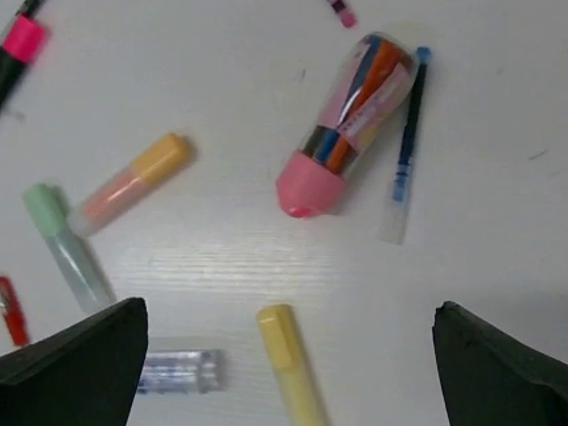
Report fingertip-to-yellow highlighter range.
0.238 meters
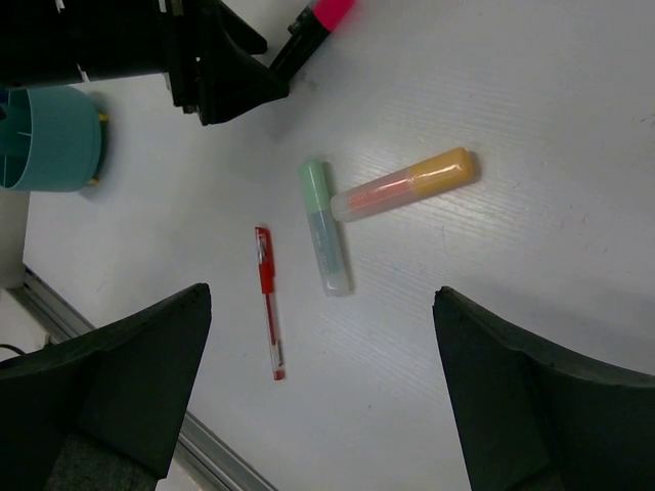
Report fingertip-to-green highlighter range.
0.194 meters
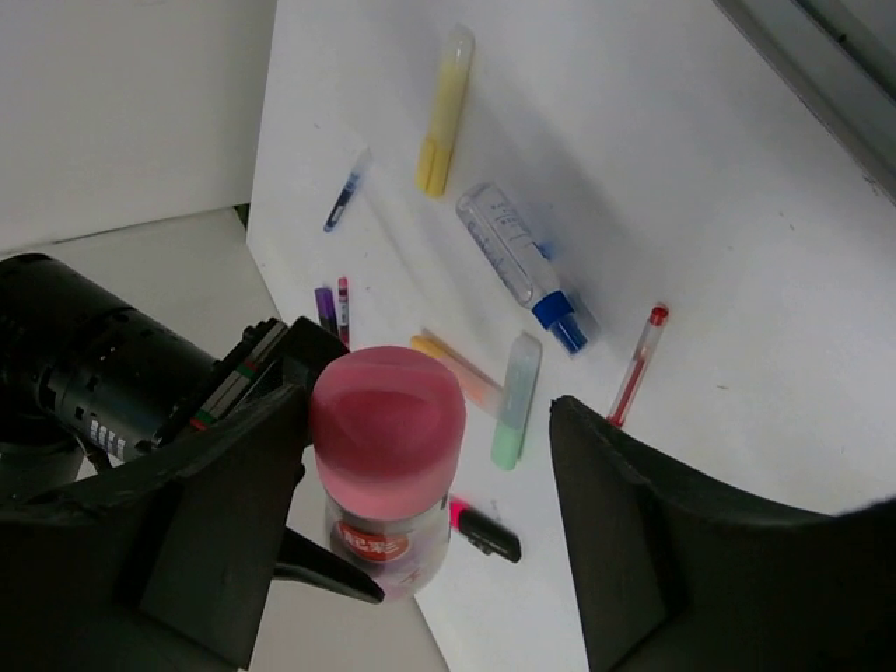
Report fingertip-to-dark thin pen at <346, 192> range.
0.446 meters
